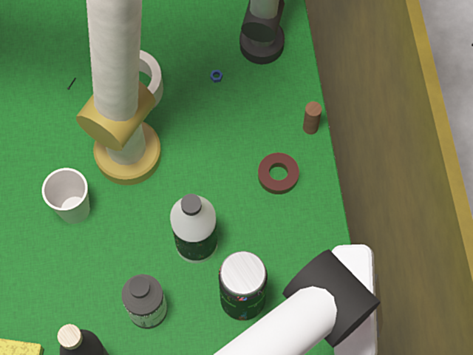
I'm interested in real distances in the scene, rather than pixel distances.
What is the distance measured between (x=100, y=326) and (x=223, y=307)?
0.651 ft

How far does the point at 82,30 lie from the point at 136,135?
1.043ft

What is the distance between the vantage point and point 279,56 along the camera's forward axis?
1638 mm

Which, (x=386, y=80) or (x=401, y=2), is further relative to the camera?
(x=386, y=80)

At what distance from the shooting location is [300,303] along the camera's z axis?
3.299 ft

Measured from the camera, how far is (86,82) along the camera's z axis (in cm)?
162.5

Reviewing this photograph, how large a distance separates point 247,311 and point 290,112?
1.255 feet

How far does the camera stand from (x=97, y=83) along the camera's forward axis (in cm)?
125.8

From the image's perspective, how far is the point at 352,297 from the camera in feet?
3.37

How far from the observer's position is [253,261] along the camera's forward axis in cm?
134.0

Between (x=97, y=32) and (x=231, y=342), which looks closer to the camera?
(x=231, y=342)

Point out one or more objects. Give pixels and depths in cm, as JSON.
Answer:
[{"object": "jar", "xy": [242, 285], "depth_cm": 132.7}, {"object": "cup", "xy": [67, 194], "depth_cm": 152.7}]

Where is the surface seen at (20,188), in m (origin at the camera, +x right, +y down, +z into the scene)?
(-0.364, 0.019, 1.549)

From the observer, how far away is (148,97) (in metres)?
1.40

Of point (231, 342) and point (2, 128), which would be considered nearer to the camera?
point (231, 342)

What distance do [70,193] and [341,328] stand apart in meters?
0.66

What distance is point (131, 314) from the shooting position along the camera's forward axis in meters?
1.39

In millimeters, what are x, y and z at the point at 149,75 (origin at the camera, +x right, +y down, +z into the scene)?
(-154, -180, 1626)
